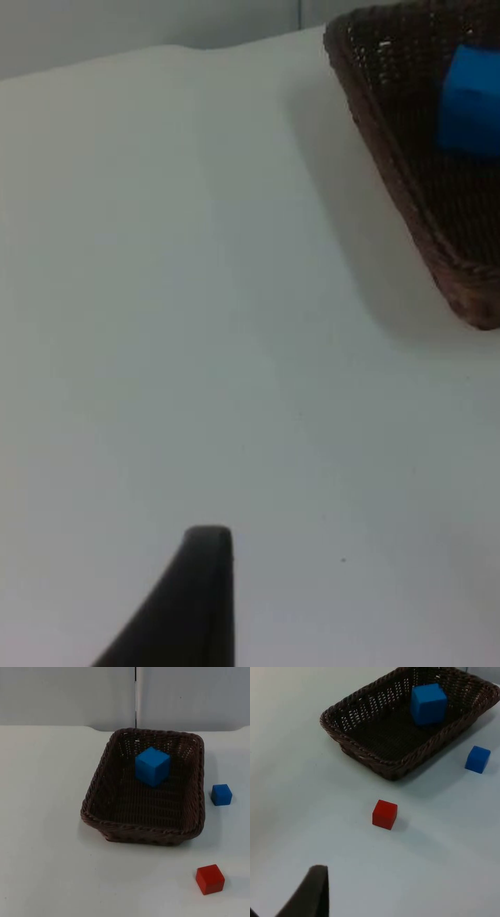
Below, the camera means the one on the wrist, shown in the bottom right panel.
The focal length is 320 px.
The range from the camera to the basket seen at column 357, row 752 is 50.3 centimeters.
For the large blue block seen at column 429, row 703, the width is 6.7 centimeters.
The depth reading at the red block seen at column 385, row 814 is 45.4 centimeters.
